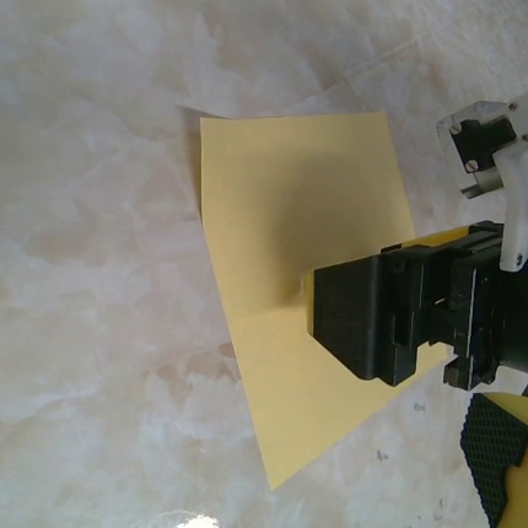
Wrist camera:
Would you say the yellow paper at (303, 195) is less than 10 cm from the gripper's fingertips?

no

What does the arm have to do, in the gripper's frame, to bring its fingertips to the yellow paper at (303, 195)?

right: 4.7 cm, down: 3.7 cm, forward: 21.2 cm

